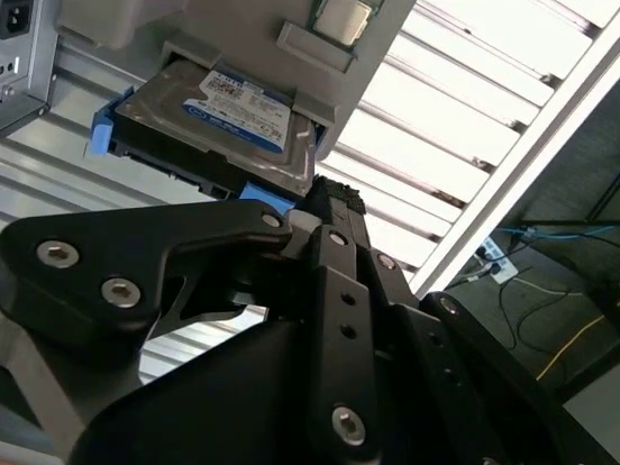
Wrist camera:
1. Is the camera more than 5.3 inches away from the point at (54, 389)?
No
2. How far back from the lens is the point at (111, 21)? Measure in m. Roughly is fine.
Around 0.19 meters
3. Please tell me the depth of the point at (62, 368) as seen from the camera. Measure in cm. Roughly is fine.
Around 7 centimeters
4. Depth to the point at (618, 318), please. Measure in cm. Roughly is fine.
Around 130 centimeters
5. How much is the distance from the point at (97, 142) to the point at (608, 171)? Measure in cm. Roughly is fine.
Around 144 centimeters
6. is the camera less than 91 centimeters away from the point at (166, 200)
Yes
